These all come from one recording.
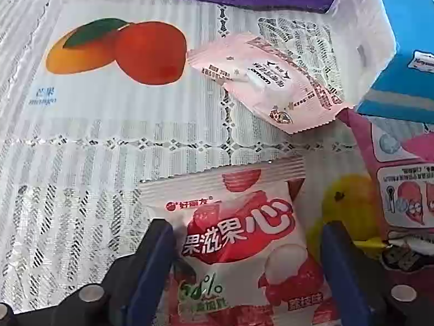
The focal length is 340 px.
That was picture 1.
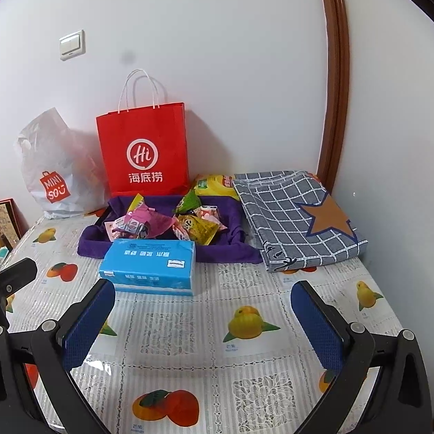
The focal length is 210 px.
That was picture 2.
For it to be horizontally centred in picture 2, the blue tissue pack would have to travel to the right.
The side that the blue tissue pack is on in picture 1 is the right.
